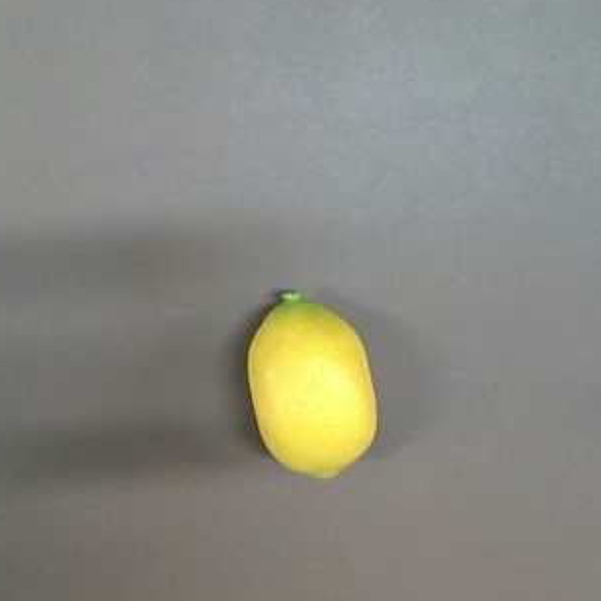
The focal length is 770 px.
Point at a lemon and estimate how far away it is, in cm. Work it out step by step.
Location: (306, 358)
Edges: (292, 292), (329, 476)
Size in the image = √((329 - 292)² + (476 - 292)²) = 188 px
Actual size ≈ 9.3 cm
Depth = focal length × actual size / size in the image = 770 × 9.3 / 188 = 38.1 cm
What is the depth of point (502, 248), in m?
0.395
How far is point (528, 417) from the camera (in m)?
0.421
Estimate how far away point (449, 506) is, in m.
0.435
